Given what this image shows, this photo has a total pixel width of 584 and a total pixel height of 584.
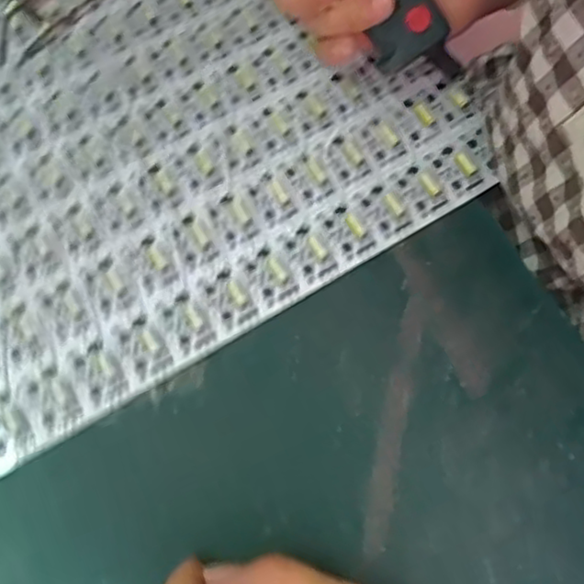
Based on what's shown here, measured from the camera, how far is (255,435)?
29.4 cm

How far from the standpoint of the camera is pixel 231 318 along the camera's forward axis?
309mm

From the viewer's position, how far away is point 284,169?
0.341 metres

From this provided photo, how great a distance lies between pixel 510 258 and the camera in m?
0.333

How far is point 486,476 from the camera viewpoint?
0.933ft

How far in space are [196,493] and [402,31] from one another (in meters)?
0.231

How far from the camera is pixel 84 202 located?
1.087ft

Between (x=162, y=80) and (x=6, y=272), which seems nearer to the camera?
(x=6, y=272)

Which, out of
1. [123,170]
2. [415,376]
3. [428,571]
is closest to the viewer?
[428,571]

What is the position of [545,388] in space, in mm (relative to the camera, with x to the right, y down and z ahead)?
(110, 42, 299)

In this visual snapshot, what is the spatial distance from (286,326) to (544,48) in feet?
0.506

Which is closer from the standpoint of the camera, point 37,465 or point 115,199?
point 37,465

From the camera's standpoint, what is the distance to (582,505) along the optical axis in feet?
0.929

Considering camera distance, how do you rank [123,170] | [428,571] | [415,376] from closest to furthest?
[428,571] < [415,376] < [123,170]

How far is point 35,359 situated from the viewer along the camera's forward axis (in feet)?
0.979

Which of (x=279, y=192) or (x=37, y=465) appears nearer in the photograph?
(x=37, y=465)

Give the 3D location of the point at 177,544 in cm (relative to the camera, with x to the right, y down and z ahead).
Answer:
(-4.7, 10.2, 27.6)

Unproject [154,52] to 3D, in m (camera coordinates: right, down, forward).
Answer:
(-0.077, -0.134, 0.371)

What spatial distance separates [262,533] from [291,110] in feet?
0.688

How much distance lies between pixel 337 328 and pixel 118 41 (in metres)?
0.204

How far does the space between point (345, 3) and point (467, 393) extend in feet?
0.610

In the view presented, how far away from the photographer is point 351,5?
0.311 metres

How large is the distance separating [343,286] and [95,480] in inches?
5.49
